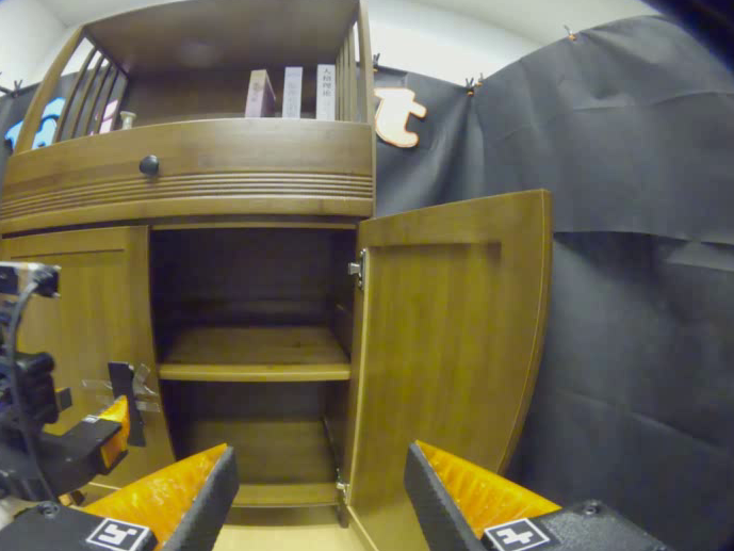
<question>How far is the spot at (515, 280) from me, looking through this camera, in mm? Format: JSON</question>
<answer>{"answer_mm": 184}</answer>
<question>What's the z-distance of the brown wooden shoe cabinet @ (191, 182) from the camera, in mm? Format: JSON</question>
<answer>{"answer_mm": 369}</answer>
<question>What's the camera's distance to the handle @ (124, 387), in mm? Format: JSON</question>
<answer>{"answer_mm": 323}</answer>
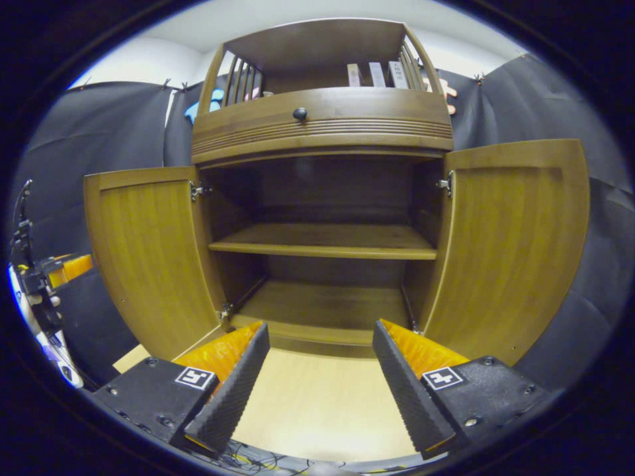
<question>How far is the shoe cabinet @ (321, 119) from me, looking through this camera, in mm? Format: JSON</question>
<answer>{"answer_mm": 341}</answer>
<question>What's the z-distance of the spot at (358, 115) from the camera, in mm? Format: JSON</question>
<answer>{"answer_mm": 325}</answer>
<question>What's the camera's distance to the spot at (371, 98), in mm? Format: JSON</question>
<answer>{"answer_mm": 311}</answer>
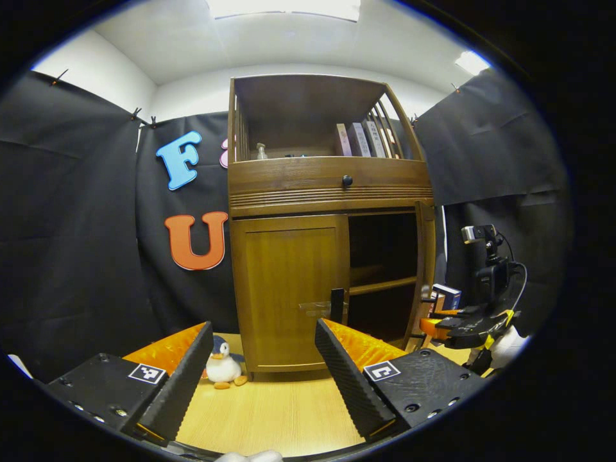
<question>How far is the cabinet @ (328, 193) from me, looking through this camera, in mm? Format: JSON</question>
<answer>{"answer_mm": 453}</answer>
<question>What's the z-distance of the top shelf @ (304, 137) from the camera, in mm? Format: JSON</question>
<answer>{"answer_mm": 824}</answer>
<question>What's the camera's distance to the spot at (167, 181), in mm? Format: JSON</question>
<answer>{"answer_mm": 805}</answer>
